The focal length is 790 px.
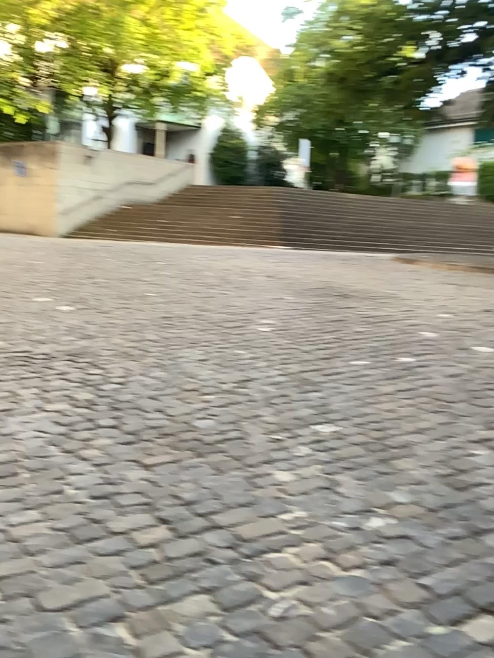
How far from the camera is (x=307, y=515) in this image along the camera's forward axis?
3374mm

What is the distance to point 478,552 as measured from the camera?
10.3 ft

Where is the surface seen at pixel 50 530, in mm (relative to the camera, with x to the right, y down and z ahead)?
(-751, 769, 3059)

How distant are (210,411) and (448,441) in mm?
1350

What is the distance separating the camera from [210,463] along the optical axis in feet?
12.7

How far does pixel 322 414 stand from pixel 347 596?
1988mm

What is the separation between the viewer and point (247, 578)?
9.28 feet

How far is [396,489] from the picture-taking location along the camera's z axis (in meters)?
3.70

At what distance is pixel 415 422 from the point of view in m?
4.64

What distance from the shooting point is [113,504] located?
11.0ft

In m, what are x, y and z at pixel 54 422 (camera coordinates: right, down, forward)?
(-1.05, 0.51, 4.30)

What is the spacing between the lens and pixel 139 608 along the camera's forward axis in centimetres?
258

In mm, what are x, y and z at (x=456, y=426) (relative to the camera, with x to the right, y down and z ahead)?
(1198, 556, 4601)

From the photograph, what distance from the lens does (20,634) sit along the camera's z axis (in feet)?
7.82
